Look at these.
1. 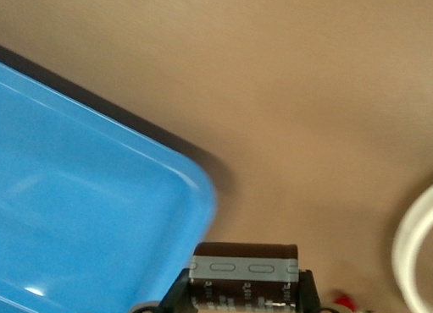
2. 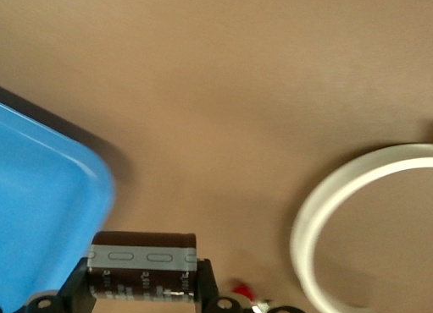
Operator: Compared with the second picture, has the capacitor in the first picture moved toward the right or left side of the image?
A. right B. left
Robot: A.
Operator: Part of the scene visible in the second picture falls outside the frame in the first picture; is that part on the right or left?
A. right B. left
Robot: A.
